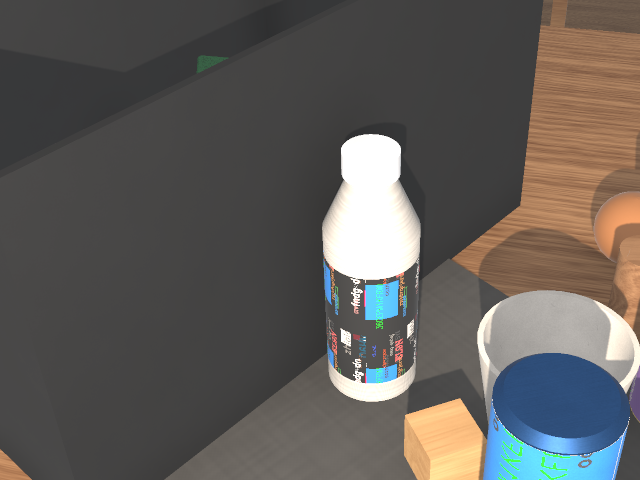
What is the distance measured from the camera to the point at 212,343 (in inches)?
19.70

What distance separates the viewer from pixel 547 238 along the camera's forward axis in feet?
2.207

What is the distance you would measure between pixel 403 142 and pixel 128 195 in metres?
0.195

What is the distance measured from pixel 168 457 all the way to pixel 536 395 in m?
0.220

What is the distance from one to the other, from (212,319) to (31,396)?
0.096m

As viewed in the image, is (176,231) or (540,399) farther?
(176,231)

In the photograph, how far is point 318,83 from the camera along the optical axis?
47.6 cm

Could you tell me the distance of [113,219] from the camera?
41.3 centimetres

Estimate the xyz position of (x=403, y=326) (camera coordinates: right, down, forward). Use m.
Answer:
(0.046, 0.047, 0.528)

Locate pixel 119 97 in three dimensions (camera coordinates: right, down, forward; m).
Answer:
(-0.149, -0.106, 0.720)

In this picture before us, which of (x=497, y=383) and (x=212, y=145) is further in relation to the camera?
(x=212, y=145)

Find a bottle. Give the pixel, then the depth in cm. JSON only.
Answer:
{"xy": [371, 273], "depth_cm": 49.7}

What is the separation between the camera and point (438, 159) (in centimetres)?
59.2

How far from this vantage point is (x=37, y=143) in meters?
0.683

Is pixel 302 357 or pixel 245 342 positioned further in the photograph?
pixel 302 357

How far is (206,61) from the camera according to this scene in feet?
2.162

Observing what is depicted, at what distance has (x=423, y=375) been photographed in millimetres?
571

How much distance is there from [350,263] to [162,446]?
137 mm
